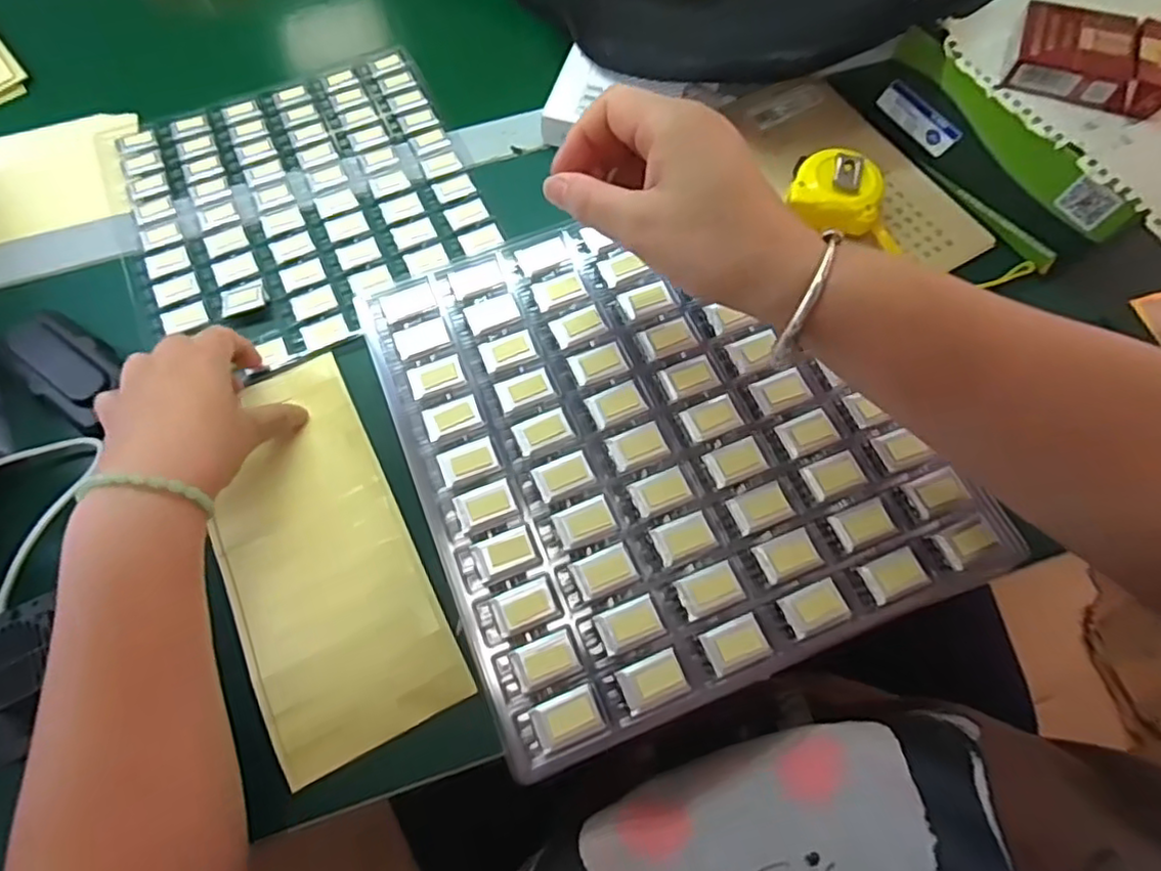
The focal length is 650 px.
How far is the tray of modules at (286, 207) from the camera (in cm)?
49.5
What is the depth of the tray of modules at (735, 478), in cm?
35.1
